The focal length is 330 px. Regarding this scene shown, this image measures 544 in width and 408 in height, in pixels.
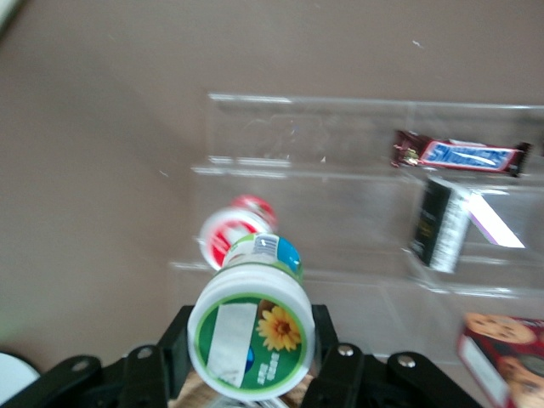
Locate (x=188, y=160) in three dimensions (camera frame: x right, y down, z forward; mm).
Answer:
(-113, -57, 424)

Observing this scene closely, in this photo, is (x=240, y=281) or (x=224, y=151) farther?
(x=224, y=151)

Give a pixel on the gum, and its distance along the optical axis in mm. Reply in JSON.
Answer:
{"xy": [252, 331], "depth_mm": 130}

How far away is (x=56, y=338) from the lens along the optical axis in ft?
1.62

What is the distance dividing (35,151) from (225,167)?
0.26 meters

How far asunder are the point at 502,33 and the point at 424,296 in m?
0.33

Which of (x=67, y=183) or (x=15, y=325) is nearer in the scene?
(x=67, y=183)

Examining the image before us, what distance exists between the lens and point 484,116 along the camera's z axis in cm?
39.0

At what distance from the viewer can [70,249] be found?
0.46 metres

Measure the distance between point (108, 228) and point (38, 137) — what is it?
0.15m

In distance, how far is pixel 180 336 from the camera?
12.0 centimetres

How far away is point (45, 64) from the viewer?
0.41 metres

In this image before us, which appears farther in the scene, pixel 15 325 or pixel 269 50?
pixel 15 325

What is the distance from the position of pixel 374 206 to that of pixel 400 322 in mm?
161

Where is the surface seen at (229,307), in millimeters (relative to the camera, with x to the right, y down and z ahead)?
(-18, 41, 129)

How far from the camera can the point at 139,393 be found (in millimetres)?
80

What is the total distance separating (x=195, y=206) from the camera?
436 millimetres

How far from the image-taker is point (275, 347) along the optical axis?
0.432 ft
